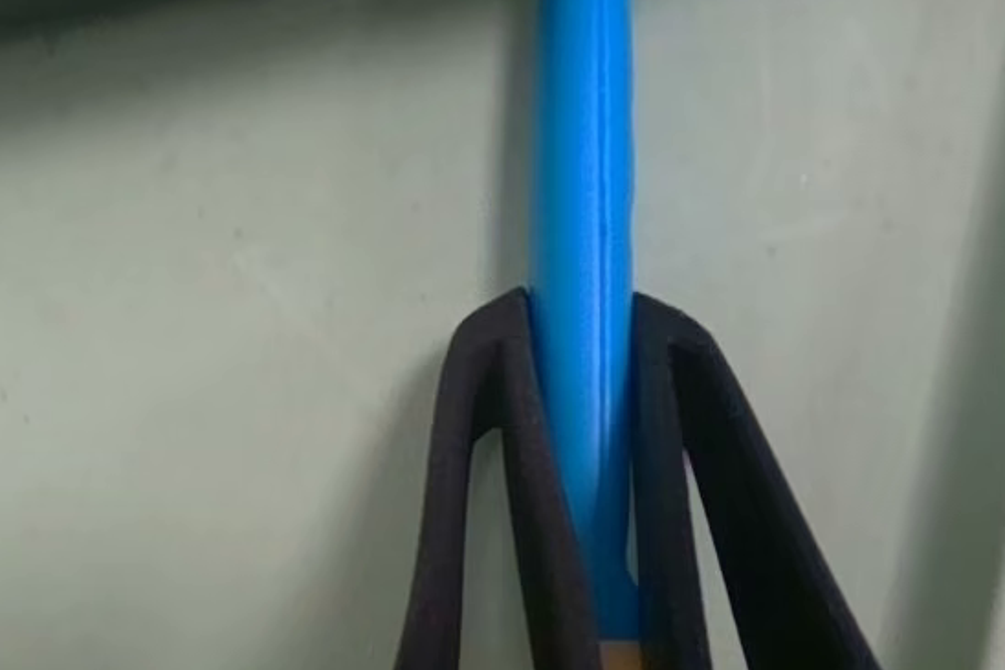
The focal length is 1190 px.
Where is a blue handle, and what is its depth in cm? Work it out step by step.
Pixel: (584, 142)
Opposite edges: (533, 308), (632, 307)
Size in the image = √((632 - 533)² + (308 - 307)²) = 99 px
Physical size ≈ 1.0 cm
Depth = focal length · physical size / size in the image = 1190 · 1.0 / 99 = 12.0 cm
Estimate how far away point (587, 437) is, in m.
0.117
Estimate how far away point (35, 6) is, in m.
0.138
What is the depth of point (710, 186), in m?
0.146
